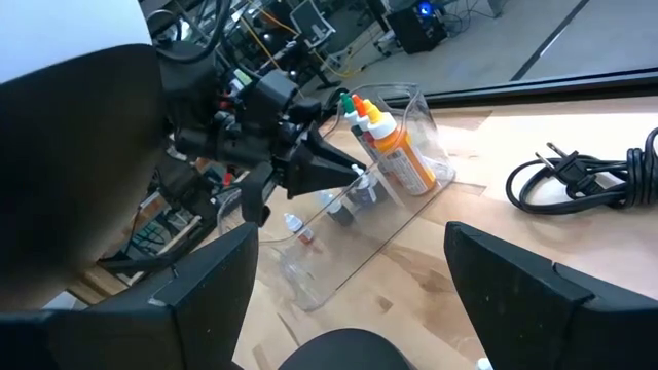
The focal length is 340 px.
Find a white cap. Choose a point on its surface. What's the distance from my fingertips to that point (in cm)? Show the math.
Where the fingertips would meet: at (360, 240), depth ≈ 10.9 cm
White cap: at (382, 128), depth ≈ 36.1 cm
Forward = object depth − fingertip depth = 36.1 − 10.9 = 25.2 cm
Right of the fingertips ≈ 4.9 cm
Down from the fingertips ≈ -7.7 cm
Total distance = √(forward² + right² + down²) = √(25.2² + 4.9² + (-7.7)²) = 26.8 cm
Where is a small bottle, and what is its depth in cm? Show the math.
Location: (414, 174)
Edge pixels: (372, 109), (425, 192)
Apparent size = √((425 − 372)² + (192 − 109)²) = 98 px
Physical size ≈ 10.8 cm
Distance = focal length × physical size ÷ apparent size = 340 × 10.8 ÷ 98 = 37.5 cm
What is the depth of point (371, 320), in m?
0.290
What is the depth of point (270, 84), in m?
0.325
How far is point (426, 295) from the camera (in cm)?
27.5
